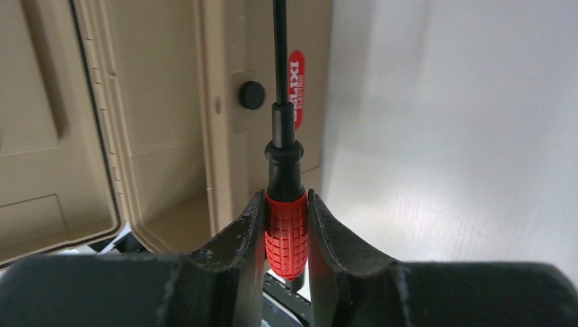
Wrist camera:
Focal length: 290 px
far object the spot at (308, 99) vs the spot at (553, 155):
spot at (308, 99)
distance the spot at (560, 87) to the spot at (557, 116) (centimetres):
2.1
the spot at (560, 87) depth (from camera) (centimetres):
21.1
depth of the spot at (281, 271) (centimetres):
14.9
